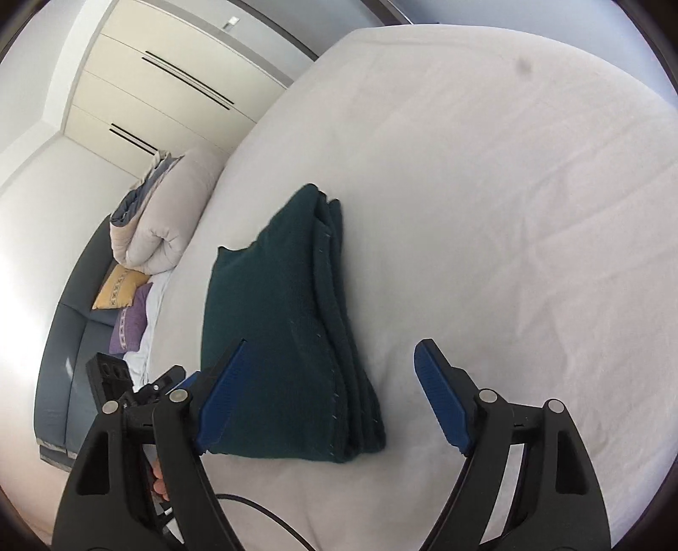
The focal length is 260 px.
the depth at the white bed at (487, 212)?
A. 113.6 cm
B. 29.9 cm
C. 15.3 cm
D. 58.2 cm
C
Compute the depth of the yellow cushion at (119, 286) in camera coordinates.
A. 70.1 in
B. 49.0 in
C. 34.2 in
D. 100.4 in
B
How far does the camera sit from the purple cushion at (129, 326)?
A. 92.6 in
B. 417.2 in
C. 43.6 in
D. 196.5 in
C
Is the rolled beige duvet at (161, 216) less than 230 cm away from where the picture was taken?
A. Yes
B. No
A
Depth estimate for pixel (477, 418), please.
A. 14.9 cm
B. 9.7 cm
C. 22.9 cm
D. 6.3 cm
D
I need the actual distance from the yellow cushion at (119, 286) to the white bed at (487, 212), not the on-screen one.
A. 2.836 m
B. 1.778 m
B
